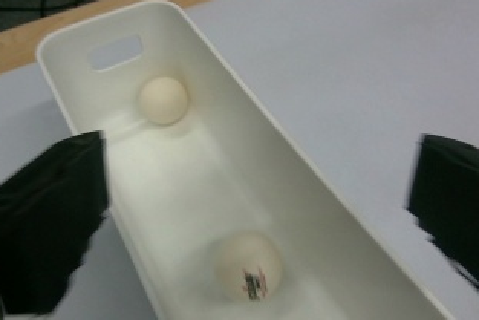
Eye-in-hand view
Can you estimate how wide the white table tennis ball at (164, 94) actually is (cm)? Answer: 3.8 cm
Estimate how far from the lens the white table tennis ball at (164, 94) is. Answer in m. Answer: 0.268 m
